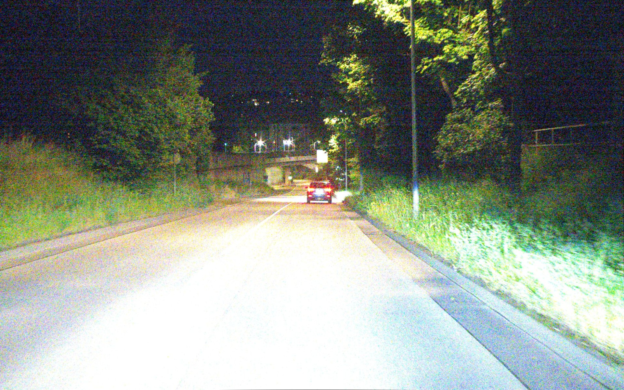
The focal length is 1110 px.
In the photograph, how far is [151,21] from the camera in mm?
49139

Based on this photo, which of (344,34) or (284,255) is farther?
(344,34)

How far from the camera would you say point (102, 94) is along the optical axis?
4368 cm

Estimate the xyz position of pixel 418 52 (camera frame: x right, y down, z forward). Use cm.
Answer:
(356, -448, 3635)

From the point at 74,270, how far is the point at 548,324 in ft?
32.2

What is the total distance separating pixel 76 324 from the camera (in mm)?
11499

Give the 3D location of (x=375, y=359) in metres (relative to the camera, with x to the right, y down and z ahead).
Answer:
(0.55, 1.41, 9.33)

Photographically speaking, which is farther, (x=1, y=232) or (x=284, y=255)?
(x=284, y=255)

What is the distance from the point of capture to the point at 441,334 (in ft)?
35.4

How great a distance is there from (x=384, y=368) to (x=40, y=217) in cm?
1584

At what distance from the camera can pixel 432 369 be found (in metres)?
8.86

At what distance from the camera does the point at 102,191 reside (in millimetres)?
36090

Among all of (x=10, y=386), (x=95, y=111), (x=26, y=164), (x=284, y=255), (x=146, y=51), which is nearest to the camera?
(x=10, y=386)

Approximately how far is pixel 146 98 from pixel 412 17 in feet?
43.5

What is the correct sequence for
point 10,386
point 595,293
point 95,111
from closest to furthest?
point 10,386 < point 595,293 < point 95,111

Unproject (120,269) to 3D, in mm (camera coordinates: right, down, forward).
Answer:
(-3091, 1281, 18202)

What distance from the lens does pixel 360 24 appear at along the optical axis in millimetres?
49701

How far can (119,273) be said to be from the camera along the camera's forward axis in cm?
1740

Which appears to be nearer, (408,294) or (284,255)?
(408,294)

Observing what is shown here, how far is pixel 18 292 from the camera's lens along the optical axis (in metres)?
14.6

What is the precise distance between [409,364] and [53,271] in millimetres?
9953

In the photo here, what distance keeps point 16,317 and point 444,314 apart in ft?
15.4

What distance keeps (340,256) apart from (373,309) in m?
8.32
